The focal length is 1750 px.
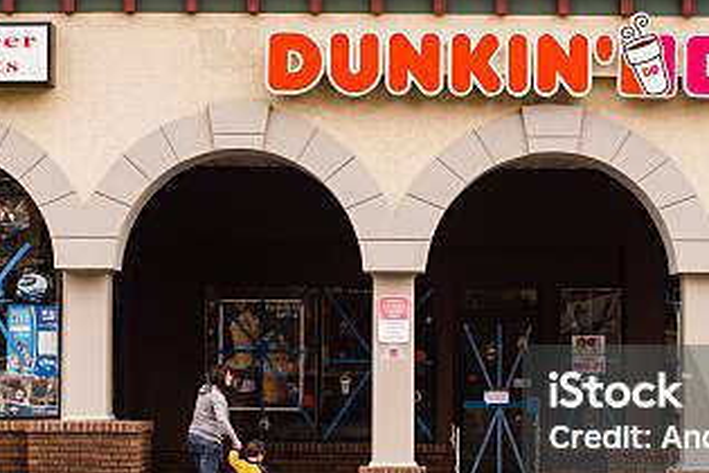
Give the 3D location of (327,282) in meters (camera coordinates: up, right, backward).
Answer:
(-0.57, -0.33, -21.51)

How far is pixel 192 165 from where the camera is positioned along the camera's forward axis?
743 inches

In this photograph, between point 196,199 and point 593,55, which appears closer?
point 593,55

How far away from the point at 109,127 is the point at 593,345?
672 centimetres

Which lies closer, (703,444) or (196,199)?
(703,444)

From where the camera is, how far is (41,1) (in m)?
18.7

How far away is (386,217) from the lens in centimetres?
1849

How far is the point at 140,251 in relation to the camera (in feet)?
71.0

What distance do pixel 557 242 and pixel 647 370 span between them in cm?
192

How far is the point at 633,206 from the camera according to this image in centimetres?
2139

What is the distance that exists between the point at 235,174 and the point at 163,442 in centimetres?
342

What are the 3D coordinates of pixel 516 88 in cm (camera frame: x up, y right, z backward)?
(154, 169, -1823)

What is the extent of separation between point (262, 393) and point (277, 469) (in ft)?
3.16

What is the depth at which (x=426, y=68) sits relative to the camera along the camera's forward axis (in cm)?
1826

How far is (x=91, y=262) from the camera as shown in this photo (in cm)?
1856

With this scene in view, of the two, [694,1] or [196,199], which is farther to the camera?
[196,199]

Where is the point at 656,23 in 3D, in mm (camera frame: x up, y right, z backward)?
(2256, 3198, -18483)

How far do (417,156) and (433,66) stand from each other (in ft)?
3.20

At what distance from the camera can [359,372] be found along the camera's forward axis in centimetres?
2133

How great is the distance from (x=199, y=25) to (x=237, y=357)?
4754mm

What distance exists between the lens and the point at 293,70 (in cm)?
1831
